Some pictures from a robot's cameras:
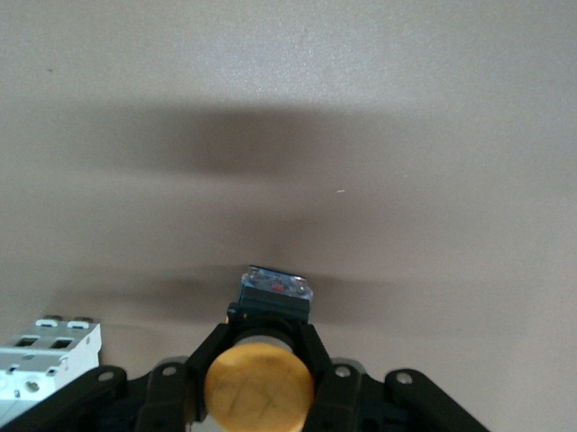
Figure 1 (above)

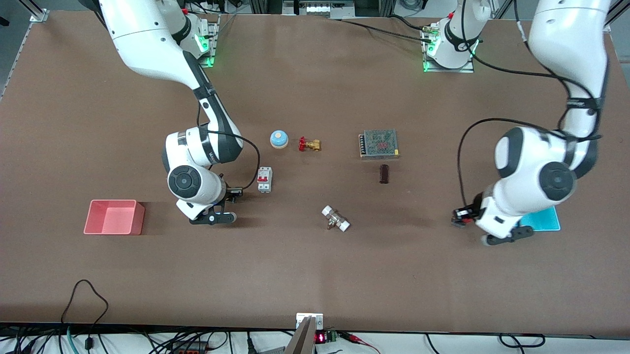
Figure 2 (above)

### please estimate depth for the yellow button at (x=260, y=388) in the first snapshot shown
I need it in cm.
Maybe 12 cm.

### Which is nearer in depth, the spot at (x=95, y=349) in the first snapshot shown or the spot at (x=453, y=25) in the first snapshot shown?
The spot at (x=453, y=25) in the first snapshot shown is closer.

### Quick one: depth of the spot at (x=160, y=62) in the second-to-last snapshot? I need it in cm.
16 cm.

